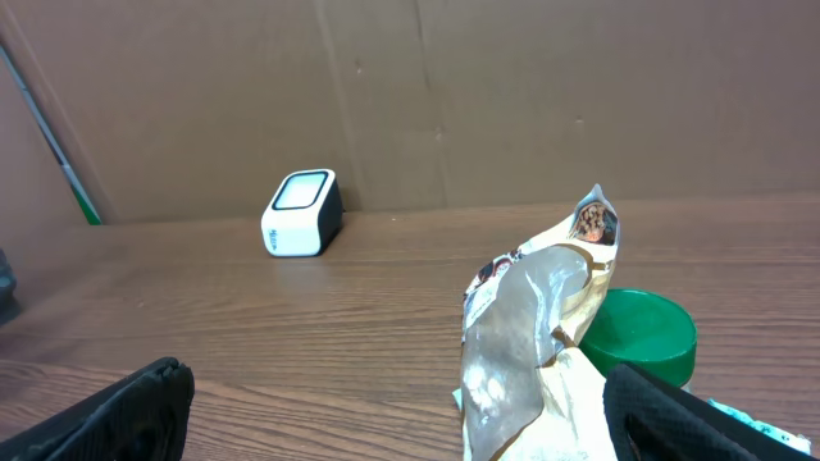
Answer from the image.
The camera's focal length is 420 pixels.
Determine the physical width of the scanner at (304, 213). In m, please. ~0.114 metres
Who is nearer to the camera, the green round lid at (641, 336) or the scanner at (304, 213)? the green round lid
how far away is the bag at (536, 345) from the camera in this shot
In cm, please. ~19.9 centimetres
